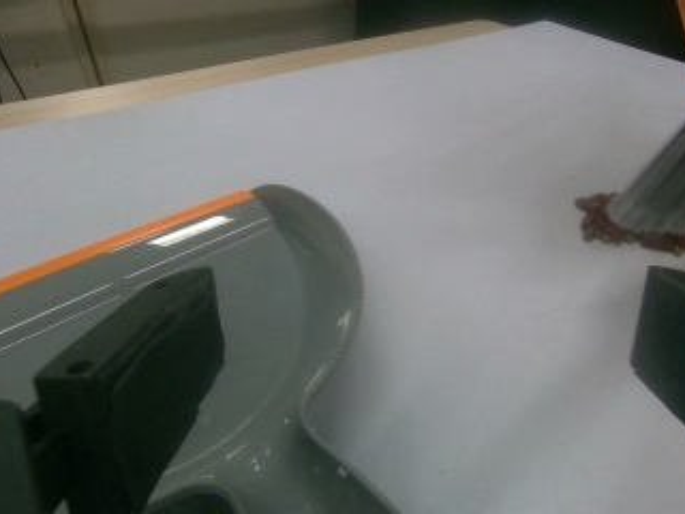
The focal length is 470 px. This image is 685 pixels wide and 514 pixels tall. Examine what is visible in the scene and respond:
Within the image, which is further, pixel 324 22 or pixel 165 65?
pixel 324 22

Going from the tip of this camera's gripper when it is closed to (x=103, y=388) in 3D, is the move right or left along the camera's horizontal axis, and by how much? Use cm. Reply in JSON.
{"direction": "left", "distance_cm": 4.9}

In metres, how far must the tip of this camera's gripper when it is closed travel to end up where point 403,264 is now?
0.117

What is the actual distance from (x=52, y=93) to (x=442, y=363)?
140.4 cm

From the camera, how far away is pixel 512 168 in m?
0.305

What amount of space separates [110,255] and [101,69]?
1.323m

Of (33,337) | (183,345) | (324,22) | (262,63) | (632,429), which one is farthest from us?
(324,22)

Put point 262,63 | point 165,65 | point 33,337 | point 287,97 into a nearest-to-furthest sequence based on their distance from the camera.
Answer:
1. point 33,337
2. point 287,97
3. point 262,63
4. point 165,65

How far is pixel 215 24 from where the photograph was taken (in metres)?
1.412

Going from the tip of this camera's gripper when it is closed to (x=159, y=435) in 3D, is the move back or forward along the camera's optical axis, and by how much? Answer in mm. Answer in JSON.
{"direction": "back", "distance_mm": 40}

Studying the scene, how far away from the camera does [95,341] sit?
2.70 inches

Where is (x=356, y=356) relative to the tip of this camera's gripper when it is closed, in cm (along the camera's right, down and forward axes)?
(-1.3, 3.2, 7.5)

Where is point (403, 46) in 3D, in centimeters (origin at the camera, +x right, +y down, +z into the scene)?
(7.3, -25.1, 54.7)

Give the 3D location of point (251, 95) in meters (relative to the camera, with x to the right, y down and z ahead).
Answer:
(-0.071, -0.128, 0.374)

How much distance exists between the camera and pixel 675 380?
0.247ft

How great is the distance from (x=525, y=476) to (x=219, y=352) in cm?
11.7

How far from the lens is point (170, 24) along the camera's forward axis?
1349 millimetres

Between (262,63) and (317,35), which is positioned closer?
(262,63)

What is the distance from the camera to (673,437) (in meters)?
0.161

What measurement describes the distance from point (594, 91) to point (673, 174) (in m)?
0.292

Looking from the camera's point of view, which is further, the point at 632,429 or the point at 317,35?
the point at 317,35

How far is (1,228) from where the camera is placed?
0.243 meters

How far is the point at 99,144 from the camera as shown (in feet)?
1.007

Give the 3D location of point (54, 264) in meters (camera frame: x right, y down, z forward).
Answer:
(-0.128, 0.003, 0.217)

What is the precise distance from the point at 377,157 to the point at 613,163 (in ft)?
0.554

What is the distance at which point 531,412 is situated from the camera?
6.63 inches

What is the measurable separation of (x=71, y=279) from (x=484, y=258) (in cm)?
19.2
